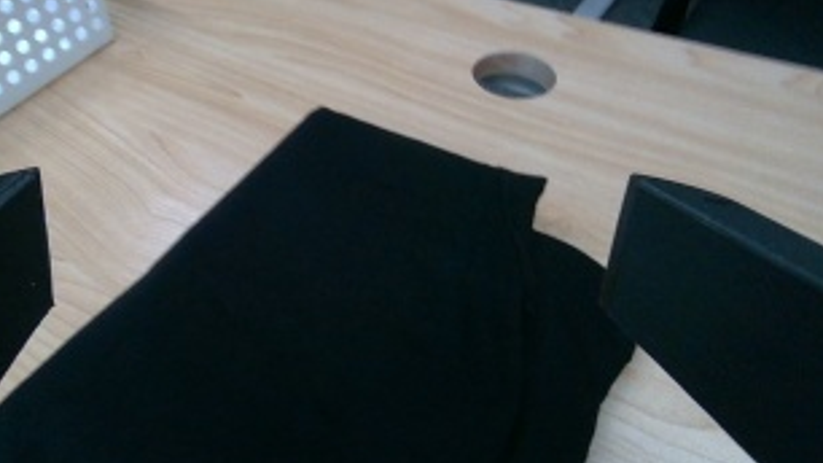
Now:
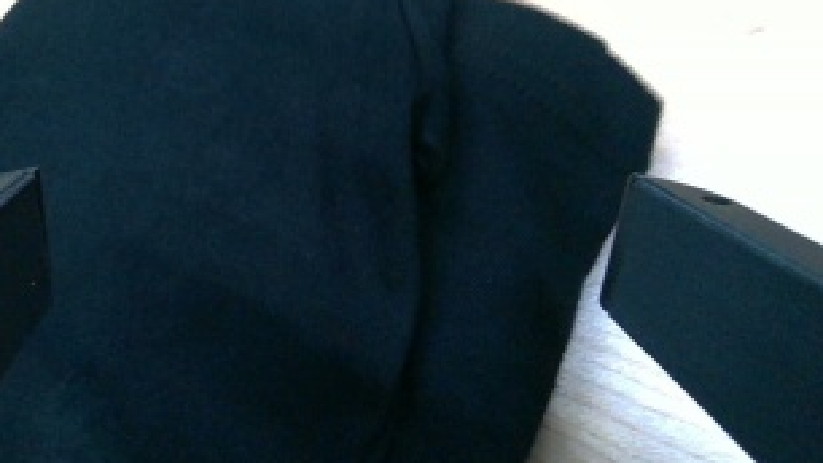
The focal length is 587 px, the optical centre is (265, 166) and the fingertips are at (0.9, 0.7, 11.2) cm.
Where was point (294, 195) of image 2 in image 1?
[443, 325]
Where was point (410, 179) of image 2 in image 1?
[519, 326]
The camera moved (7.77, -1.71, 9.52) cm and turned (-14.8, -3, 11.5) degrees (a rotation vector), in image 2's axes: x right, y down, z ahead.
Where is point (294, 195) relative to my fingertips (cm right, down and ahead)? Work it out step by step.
Same point in image 1: (443, 325)
Lens distortion: small
With the camera's turn undone = (443, 325) rotated by (14.8, 3, -11.5) degrees = (485, 131)
Shift in x = 485 - 294 = 191 px
Pixels from centre = 485 - 265 = 220 px
Depth = (focal length * move right - pixels from centre * move ahead) / shift = (587 * 7.77 - 220 * 9.52) / 191 = (4560.99 - 2094.4) / 191 = 2466.59 / 191 = 12.9 cm
Right of the camera = (x - centre x) * depth / focal length = (294 - 265) * 12.9 / 587 = 0.6 cm
Down from the camera = (y - centre y) * depth / focal length = (195 - 166) * 12.9 / 587 = 0.6 cm
From the fingertips = (right, down, depth) - fingertips = (0.6, 0.6, 12.9) - (0.9, 0.7, 11.2) = (-0.3, -0.1, 1.7) cm
Between the fingers? no
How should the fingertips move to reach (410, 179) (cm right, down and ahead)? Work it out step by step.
Same point in image 1: (519, 326)
Lens distortion: small
With the camera's turn undone = (519, 326) rotated by (14.8, 3, -11.5) degrees = (561, 117)
Shift in x = 561 - 410 = 151 px
Pixels from centre = 561 - 265 = 296 px
Depth = (focal length * move right - pixels from centre * move ahead) / shift = (587 * 7.77 - 296 * 9.52) / 151 = (4560.99 - 2817.92) / 151 = 1743.07 / 151 = 11.5 cm
Right of the camera = (x - centre x) * depth / focal length = (410 - 265) * 11.5 / 587 = 2.8 cm
Down from the camera = (y - centre y) * depth / focal length = (179 - 166) * 11.5 / 587 = 0.3 cm
From the fingertips = (right, down, depth) - fingertips = (2.8, 0.3, 11.5) - (0.9, 0.7, 11.2) = (1.9, -0.4, 0.3) cm
Between the fingers? yes
